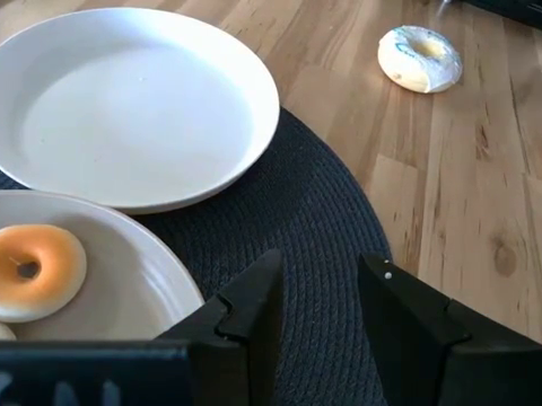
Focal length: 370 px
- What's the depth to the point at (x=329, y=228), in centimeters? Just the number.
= 25
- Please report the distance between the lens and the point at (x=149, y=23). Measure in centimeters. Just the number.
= 31
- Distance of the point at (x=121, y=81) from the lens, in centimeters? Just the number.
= 29
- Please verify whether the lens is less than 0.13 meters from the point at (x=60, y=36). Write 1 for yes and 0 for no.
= 0
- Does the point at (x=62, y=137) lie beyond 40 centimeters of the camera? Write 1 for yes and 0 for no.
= 0
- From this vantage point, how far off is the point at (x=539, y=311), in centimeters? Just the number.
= 24
